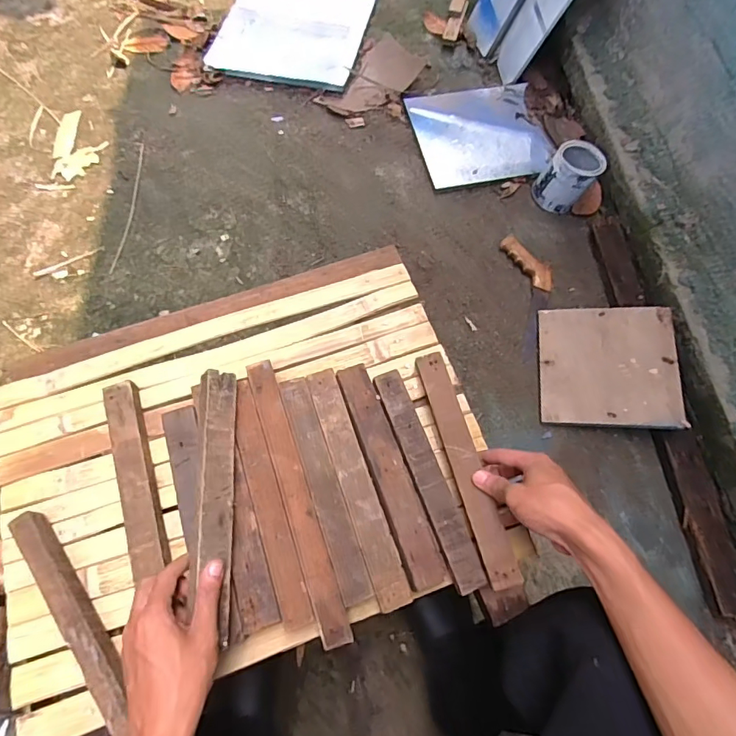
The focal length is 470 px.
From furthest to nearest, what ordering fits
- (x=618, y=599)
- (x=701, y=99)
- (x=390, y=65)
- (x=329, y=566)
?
(x=390, y=65) → (x=701, y=99) → (x=329, y=566) → (x=618, y=599)

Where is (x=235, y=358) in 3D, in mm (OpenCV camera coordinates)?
(-157, -11, 561)

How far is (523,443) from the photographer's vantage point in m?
0.93

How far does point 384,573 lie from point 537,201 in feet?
3.21

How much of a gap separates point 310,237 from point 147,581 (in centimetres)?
85.1

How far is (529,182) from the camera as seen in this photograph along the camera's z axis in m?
1.15

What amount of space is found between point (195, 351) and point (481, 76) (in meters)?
1.20

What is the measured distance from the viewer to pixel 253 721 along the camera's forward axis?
0.67 meters

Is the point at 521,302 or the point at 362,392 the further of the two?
the point at 521,302

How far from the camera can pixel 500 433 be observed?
937mm

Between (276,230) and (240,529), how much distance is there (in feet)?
2.64

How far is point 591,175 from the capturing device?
103.9 centimetres

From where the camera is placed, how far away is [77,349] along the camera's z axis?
587 mm

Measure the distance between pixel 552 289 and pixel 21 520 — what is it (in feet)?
3.25

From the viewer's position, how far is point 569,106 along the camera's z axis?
1239mm

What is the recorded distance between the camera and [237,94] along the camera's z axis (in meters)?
1.27

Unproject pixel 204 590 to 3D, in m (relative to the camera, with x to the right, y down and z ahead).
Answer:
(-0.137, 0.185, 0.396)

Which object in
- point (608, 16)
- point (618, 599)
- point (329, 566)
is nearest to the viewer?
point (618, 599)

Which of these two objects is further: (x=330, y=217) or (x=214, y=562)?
(x=330, y=217)

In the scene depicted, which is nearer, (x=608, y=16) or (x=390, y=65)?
(x=608, y=16)

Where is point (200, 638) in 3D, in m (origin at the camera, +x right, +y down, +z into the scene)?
(-0.131, 0.210, 0.369)

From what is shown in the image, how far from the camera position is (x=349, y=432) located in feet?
1.66

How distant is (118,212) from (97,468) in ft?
2.72
